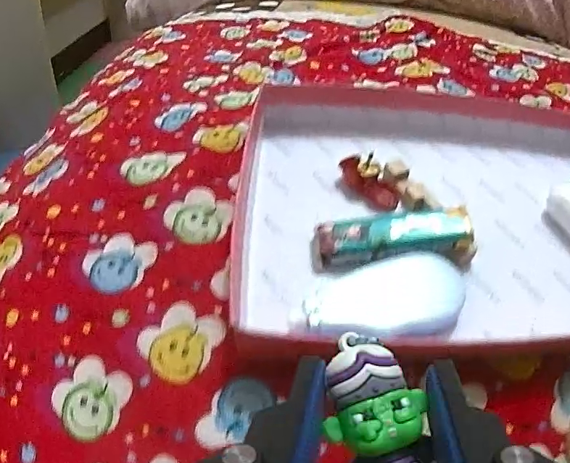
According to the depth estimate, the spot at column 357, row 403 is 0.10 meters from the camera.
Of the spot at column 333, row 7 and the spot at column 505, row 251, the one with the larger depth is the spot at column 333, row 7.
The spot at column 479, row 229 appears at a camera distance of 0.24 meters.
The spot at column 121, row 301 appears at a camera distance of 0.21 meters.
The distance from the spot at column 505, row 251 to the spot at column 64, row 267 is 0.25 meters.
